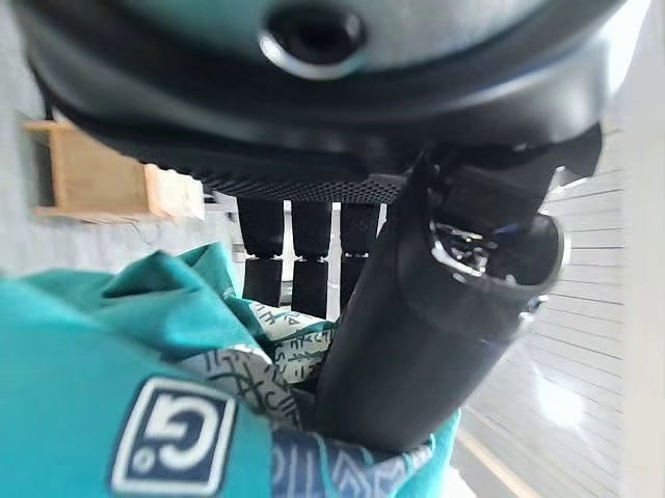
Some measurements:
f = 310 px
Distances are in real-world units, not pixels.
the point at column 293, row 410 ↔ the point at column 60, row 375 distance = 50 mm.
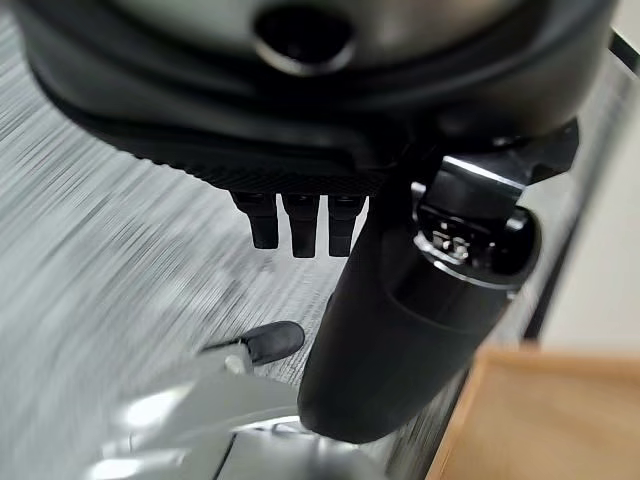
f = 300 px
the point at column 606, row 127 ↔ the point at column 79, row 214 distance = 1280 mm.
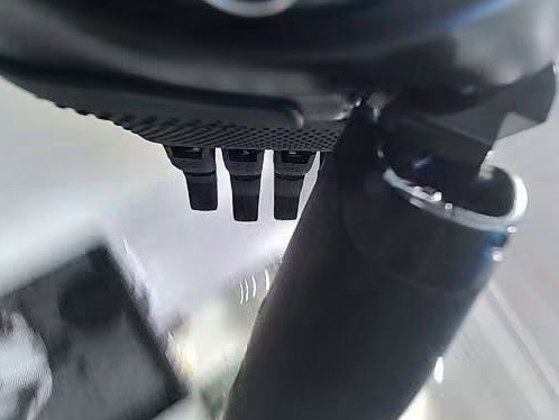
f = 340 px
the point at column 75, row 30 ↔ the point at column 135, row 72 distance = 11 mm.
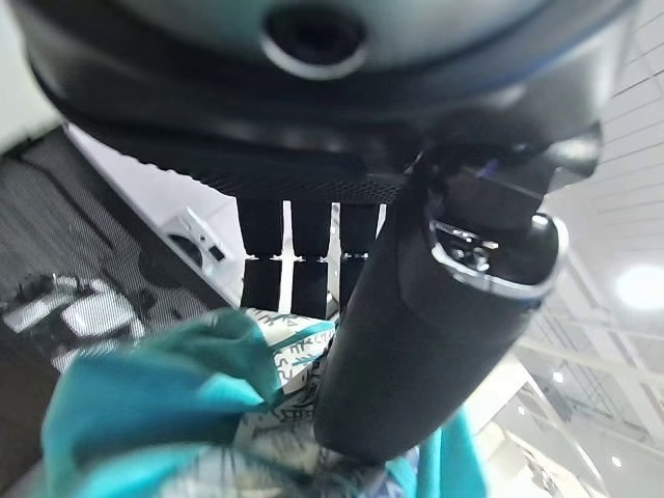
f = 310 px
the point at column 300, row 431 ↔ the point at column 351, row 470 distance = 20 mm.
